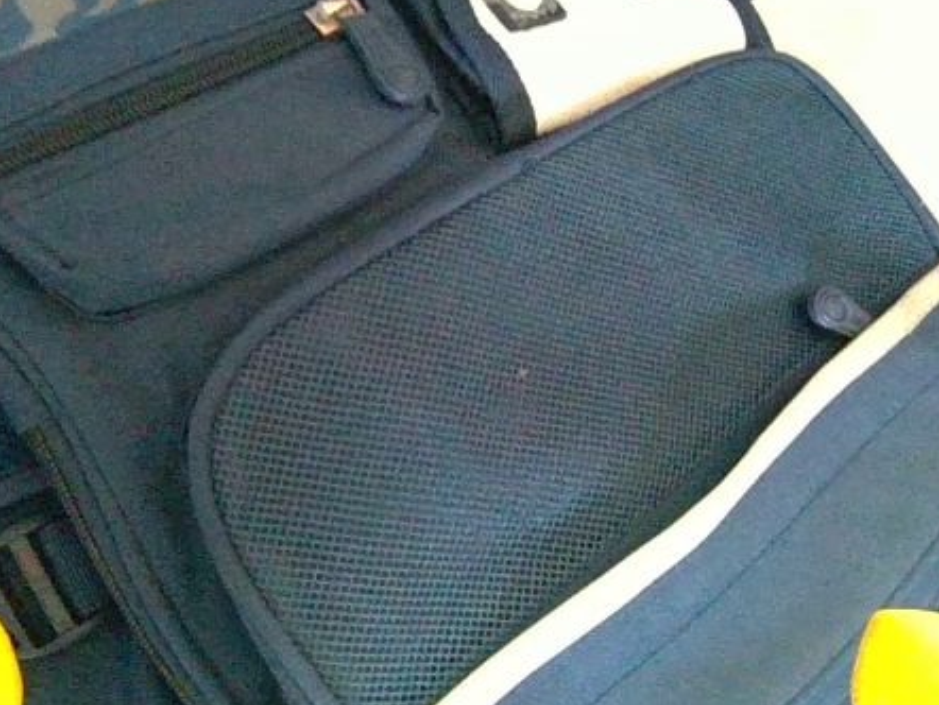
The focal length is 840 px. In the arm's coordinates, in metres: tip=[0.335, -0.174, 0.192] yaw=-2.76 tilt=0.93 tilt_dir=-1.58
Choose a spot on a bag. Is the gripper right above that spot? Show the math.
Bag: pixel (434, 385)
Where the gripper would land: (206, 677)
Offset right in the picture ≈ 0.041 m
Offset up in the picture ≈ 0.064 m
Picture right, in the arm's axes = (cos(yaw), sin(yaw)) = (cos(-2.76), sin(-2.76)) = (-0.928, -0.372)
Picture up, in the arm's axes = (-sin(yaw), cos(yaw)) = (0.372, -0.928)
Move = offset right * picture right + offset up * picture up = 0.041 * (-0.928, -0.372) + 0.064 * (0.372, -0.928) = (-0.014, -0.075) m
Target = tip + move = (0.335, -0.174) + (-0.014, -0.075) = (0.321, -0.249) m
Length of the move = sqrt((-0.014)^2 + (-0.075)^2) = 0.076 m
Lined up (within 0.02 m)? 0.076 >= 0.02, so no
